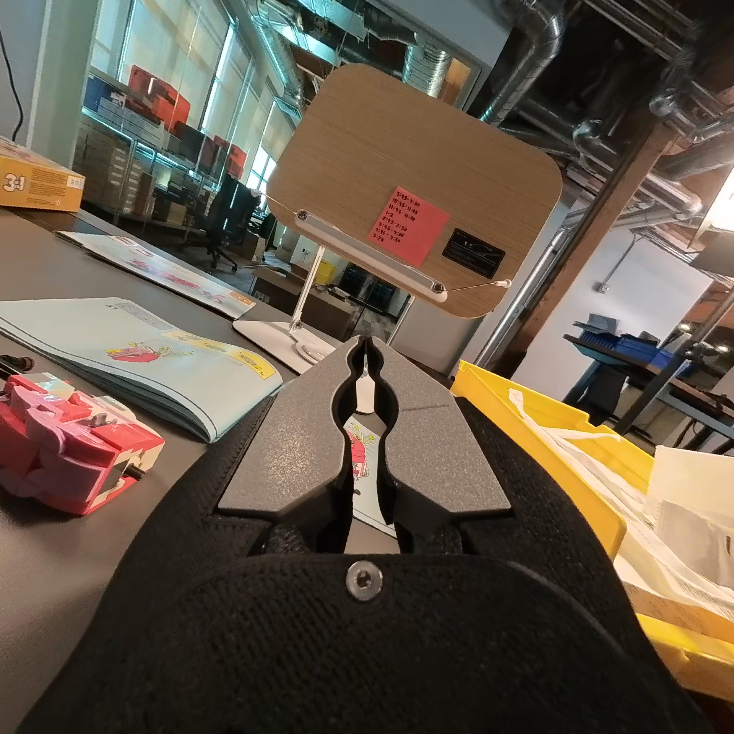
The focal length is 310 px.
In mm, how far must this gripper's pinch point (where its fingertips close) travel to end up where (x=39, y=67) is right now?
3701

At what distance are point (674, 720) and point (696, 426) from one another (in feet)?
12.658

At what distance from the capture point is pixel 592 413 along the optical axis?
2.463 m

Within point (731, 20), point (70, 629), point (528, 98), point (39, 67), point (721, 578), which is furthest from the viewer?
point (528, 98)

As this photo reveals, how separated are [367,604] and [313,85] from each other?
674.4 cm

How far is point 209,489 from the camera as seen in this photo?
69mm

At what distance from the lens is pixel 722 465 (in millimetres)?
262

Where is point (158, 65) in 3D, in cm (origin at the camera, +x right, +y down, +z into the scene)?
(-237.2, -341.8, 349.6)

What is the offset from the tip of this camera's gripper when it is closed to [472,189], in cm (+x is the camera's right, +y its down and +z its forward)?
(13.5, -21.3, 23.8)

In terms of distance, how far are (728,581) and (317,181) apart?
1.785ft

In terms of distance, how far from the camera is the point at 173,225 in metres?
3.728

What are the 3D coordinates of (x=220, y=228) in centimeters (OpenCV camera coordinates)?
(-163.6, -155.5, 344.6)

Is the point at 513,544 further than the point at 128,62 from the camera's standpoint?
No

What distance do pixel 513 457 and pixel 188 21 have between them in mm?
5779

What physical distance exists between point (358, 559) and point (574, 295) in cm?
543.1

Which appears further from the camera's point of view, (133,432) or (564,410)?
(564,410)

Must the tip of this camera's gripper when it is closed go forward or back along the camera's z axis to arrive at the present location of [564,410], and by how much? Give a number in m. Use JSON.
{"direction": "forward", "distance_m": 0.285}

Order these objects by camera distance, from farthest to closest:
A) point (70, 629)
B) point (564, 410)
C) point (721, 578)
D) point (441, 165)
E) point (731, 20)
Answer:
point (731, 20) > point (564, 410) > point (441, 165) > point (721, 578) > point (70, 629)

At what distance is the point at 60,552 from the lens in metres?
0.122

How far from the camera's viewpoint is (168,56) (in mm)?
3562

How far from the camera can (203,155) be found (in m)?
3.911

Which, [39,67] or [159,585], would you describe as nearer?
[159,585]

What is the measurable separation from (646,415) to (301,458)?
3613 millimetres

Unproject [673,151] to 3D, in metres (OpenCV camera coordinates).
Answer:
(2.651, -1.869, 2.668)

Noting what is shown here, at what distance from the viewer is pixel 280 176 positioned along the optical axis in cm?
40.1

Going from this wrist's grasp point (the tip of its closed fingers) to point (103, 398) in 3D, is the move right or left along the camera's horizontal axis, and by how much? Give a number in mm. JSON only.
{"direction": "left", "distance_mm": 148}

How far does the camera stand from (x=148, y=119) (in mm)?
2841
